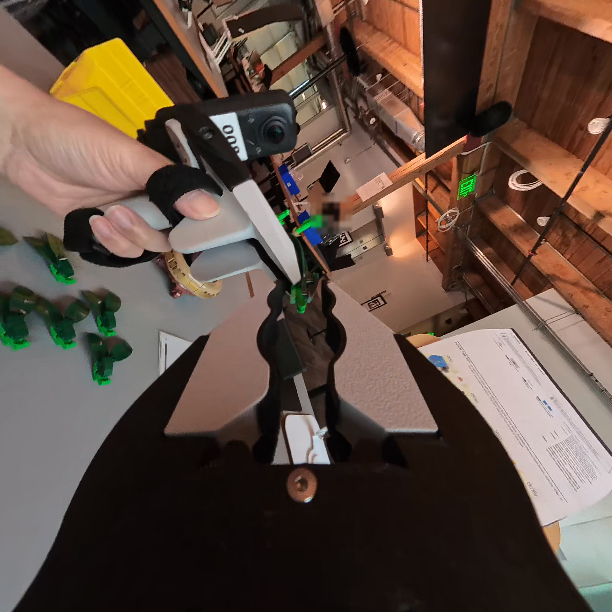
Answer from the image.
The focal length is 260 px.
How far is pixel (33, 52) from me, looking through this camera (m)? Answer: 0.361m.
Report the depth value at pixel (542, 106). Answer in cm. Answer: 276.0cm.
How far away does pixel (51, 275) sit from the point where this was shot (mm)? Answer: 244mm.
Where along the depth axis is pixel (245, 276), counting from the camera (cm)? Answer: 66.3cm.
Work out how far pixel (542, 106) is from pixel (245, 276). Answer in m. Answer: 3.993m.
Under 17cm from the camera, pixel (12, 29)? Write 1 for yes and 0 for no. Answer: 0
